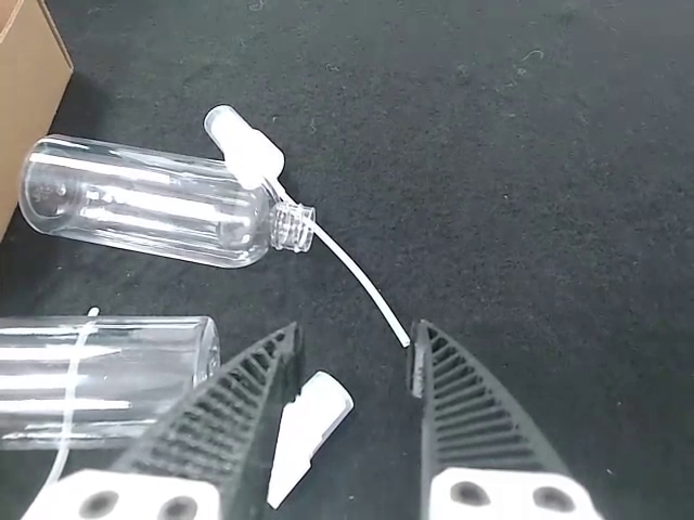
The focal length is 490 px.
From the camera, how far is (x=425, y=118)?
0.254m

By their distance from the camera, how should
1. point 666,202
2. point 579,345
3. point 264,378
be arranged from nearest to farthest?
1. point 264,378
2. point 579,345
3. point 666,202

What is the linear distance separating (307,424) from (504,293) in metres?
0.095

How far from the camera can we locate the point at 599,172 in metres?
0.235

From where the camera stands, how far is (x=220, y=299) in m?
0.200

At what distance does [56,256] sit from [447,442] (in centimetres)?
18.9

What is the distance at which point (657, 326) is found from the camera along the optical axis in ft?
0.635

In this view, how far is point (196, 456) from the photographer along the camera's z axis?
0.279 feet

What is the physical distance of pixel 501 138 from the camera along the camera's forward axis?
0.247 m

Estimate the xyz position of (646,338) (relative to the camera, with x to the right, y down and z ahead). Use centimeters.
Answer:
(11.9, 3.3, 19.1)

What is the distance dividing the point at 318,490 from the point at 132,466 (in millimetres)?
97

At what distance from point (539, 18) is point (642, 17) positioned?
6.4 centimetres

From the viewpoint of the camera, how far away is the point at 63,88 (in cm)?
26.4

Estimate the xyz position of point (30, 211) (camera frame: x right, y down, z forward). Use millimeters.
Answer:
(-121, -17, 193)

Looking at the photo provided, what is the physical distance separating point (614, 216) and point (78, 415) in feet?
0.739

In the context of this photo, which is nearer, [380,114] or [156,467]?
[156,467]

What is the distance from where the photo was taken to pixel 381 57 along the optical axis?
0.280 metres

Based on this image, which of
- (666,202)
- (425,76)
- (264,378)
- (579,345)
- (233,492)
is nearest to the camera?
(233,492)

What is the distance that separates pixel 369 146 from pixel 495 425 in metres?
0.174

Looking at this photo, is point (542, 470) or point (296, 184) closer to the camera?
point (542, 470)

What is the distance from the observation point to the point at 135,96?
263 millimetres

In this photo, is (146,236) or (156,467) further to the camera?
(146,236)

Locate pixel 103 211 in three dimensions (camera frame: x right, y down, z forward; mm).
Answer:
(-92, -17, 193)
